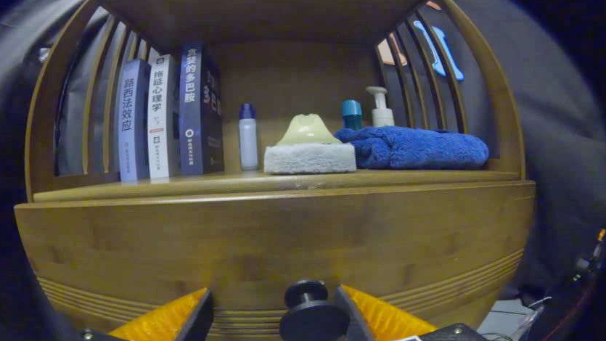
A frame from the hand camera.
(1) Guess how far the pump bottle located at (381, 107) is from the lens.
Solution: ~46.3 cm
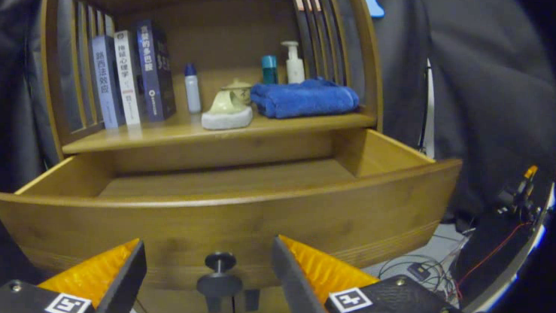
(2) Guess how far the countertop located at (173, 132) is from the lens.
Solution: ~35.9 cm
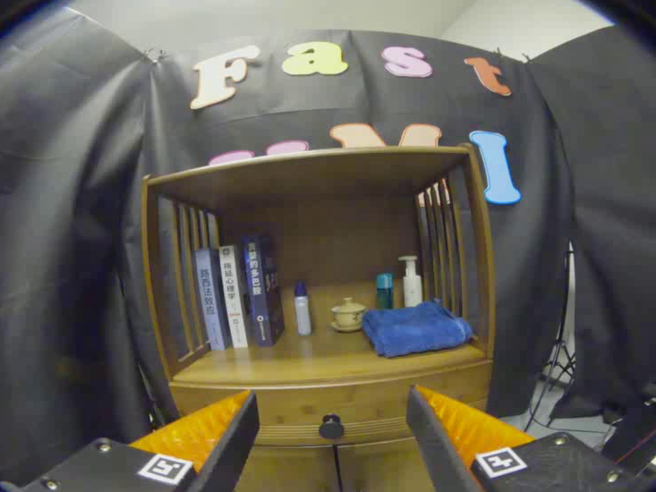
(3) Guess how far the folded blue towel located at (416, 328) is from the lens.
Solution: ~47.4 cm
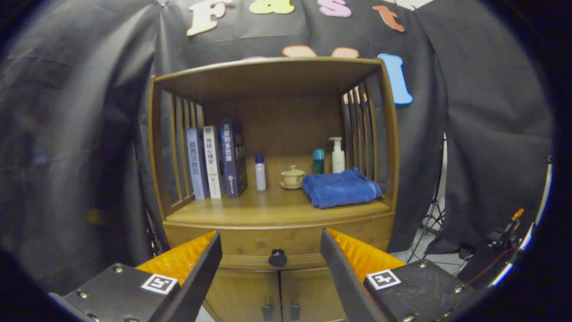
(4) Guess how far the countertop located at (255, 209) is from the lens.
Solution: ~47.7 cm
